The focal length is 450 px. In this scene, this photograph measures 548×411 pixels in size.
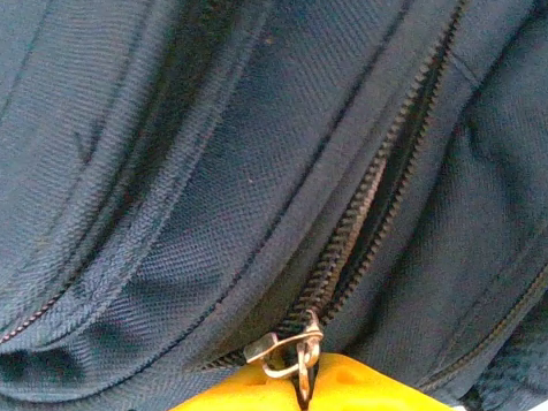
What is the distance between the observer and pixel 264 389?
0.249 ft

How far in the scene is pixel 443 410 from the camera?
0.067 meters

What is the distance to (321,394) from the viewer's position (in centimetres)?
7.3

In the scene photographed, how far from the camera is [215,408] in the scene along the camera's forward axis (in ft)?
0.233

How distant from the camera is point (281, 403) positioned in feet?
0.232

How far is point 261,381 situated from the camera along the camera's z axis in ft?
0.260

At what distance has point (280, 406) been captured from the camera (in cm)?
7.0
